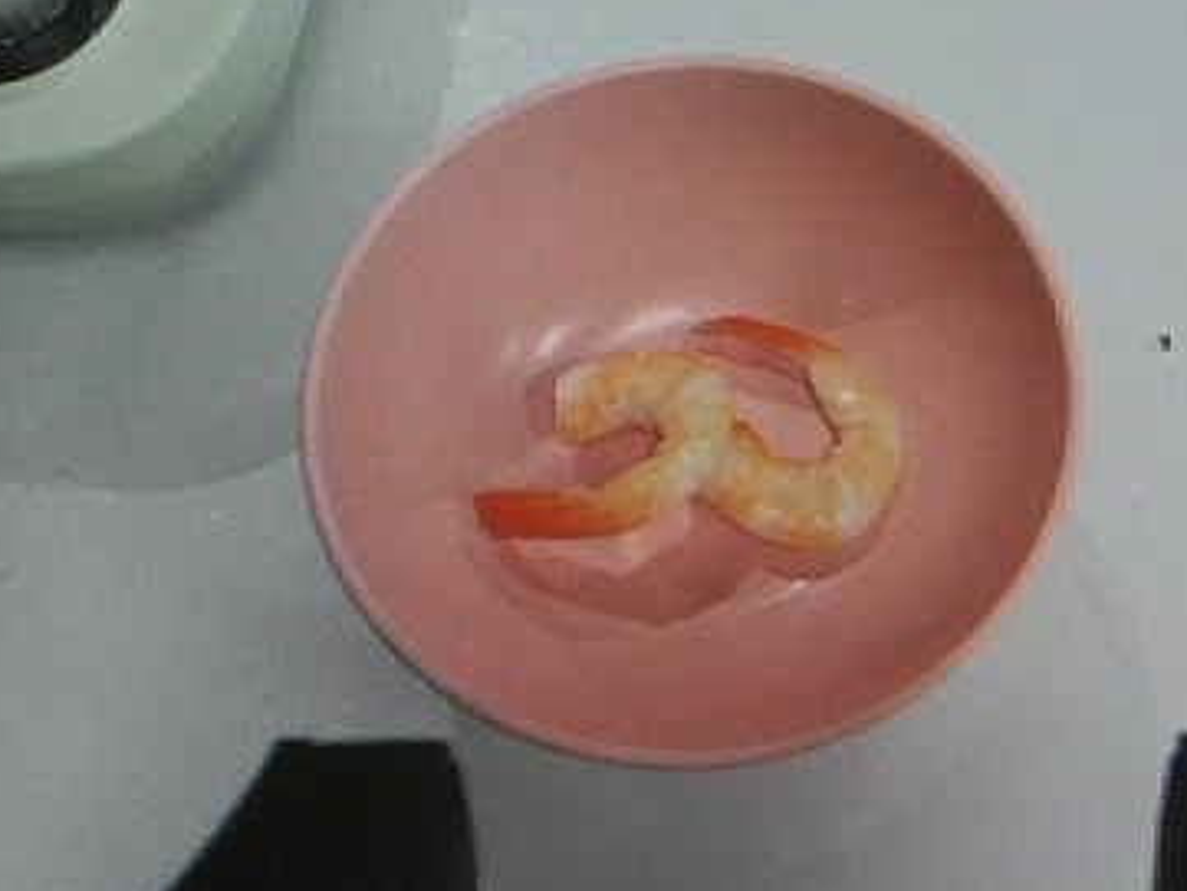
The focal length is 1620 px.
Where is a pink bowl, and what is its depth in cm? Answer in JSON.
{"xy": [632, 202], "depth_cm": 32.3}
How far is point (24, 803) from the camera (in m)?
0.312
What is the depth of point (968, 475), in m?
0.309
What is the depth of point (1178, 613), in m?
0.326
